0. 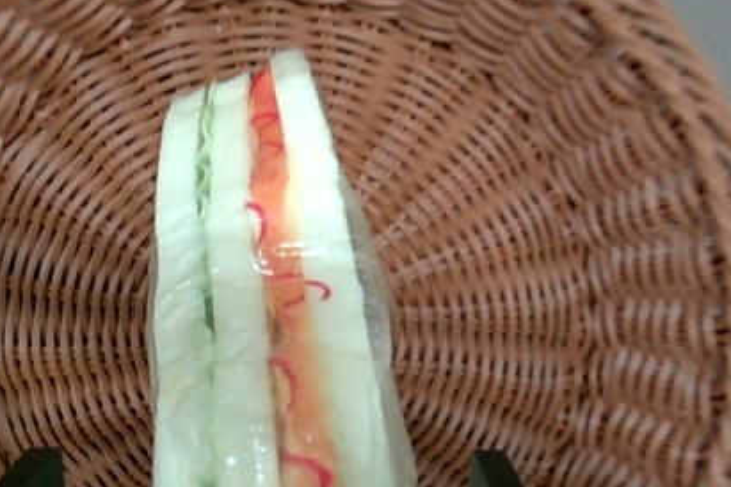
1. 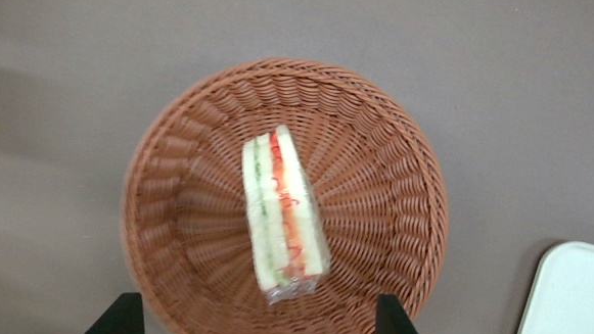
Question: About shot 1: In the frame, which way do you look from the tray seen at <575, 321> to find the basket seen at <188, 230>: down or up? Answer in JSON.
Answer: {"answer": "up"}

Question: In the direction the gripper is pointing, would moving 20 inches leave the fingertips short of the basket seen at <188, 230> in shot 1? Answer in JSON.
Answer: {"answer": false}

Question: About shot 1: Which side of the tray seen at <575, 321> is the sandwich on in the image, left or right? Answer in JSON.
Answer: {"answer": "left"}

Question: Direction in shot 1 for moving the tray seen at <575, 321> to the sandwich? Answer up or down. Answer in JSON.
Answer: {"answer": "up"}

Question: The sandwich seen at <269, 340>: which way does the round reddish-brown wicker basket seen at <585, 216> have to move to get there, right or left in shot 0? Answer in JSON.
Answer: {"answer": "left"}

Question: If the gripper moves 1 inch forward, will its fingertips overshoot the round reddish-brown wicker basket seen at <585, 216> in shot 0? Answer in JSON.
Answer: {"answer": false}

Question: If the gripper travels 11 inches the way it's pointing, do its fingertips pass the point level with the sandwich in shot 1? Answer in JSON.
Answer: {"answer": true}

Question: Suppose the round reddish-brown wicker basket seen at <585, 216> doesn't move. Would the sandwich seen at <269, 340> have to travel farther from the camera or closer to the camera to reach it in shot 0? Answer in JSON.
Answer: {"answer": "farther"}

